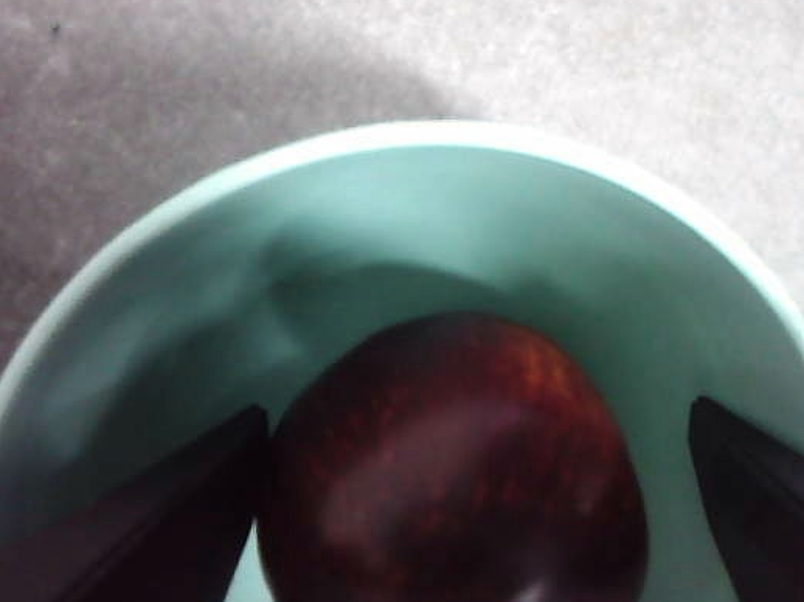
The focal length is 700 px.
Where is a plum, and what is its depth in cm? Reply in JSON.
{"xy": [457, 477], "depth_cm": 9.4}
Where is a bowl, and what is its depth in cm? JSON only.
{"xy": [440, 199], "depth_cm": 12.3}
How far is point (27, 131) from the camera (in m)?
0.138
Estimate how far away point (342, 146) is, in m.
0.089
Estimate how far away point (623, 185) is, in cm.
9.5
